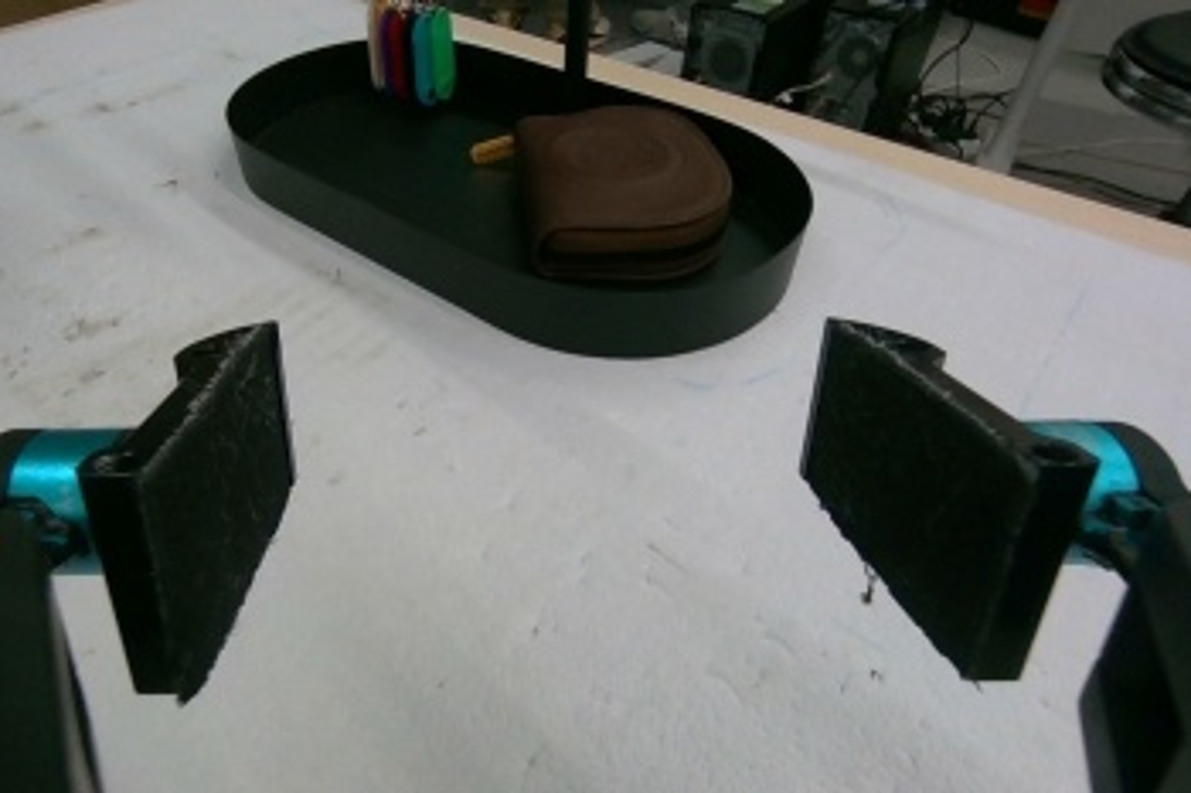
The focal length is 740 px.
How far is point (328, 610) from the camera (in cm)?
20.2
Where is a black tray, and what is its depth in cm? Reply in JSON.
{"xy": [352, 158], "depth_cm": 38.7}
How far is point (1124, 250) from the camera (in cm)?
31.3
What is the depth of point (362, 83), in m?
0.437
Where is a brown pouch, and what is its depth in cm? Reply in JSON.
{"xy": [624, 165], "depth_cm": 31.2}
